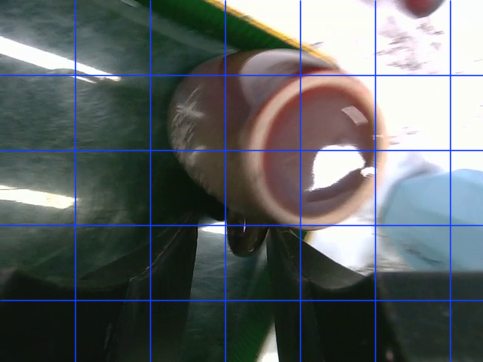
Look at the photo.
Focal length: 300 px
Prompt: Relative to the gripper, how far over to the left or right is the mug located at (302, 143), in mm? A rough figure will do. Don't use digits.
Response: twenty-three millimetres right

